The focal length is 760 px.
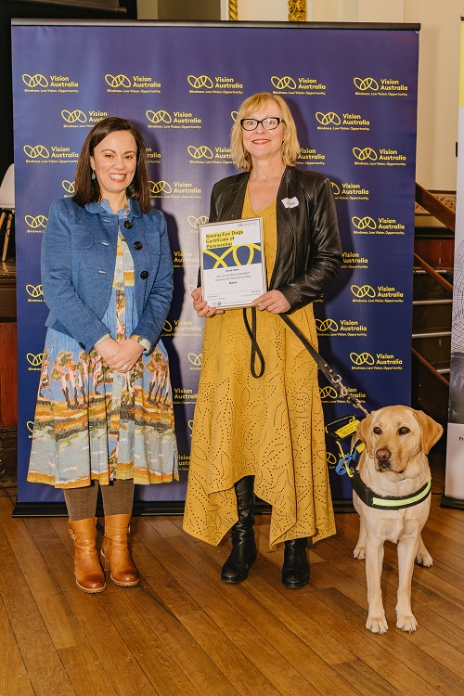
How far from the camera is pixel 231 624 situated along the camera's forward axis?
2.66 meters

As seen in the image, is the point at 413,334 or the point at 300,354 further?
the point at 413,334

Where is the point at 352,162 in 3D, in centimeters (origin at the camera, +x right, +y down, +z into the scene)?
(59, -91, 375)

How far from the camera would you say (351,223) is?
3785mm

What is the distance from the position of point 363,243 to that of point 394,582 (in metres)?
1.65

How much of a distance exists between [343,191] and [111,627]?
2283mm

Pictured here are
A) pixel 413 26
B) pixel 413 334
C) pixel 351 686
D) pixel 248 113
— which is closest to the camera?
pixel 351 686

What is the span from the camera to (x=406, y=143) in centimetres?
375

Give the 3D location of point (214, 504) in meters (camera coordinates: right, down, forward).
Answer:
(-0.07, 0.61, 3.00)

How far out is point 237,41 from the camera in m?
3.62

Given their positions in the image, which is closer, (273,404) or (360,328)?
(273,404)

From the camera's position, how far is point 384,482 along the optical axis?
2566 mm

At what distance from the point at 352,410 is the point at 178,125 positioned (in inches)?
65.5

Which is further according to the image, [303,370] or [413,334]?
[413,334]

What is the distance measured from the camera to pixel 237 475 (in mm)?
2932

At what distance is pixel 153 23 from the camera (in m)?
3.59

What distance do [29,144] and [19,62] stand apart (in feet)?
1.23

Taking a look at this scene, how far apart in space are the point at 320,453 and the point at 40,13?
492cm

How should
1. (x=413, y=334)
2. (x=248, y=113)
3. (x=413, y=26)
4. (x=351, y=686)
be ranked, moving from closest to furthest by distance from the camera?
(x=351, y=686) → (x=248, y=113) → (x=413, y=26) → (x=413, y=334)

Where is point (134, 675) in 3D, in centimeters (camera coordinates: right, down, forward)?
(-30, 101, 235)

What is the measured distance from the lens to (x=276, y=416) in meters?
2.82

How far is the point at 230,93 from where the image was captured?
366cm

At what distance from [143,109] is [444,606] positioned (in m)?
2.56
